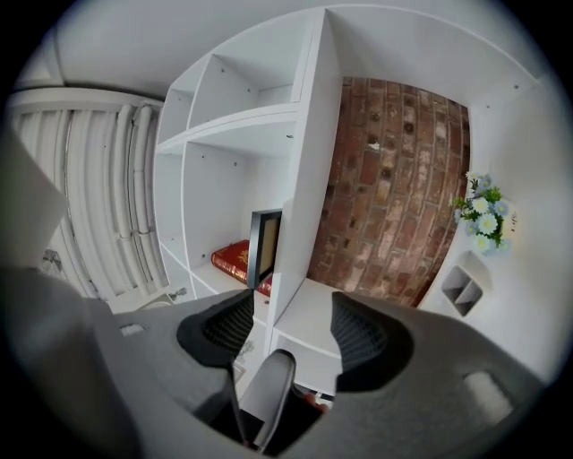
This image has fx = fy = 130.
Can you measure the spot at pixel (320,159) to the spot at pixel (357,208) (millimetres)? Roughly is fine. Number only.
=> 243
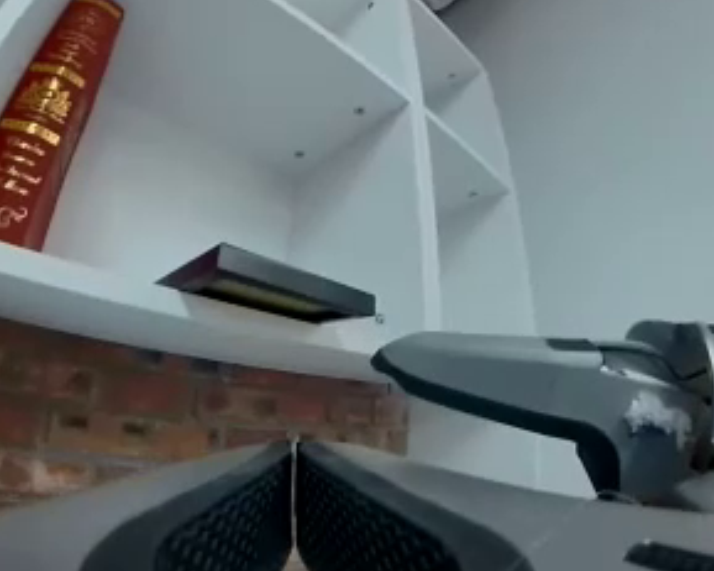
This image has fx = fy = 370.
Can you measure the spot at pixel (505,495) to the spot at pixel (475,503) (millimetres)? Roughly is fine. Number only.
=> 8
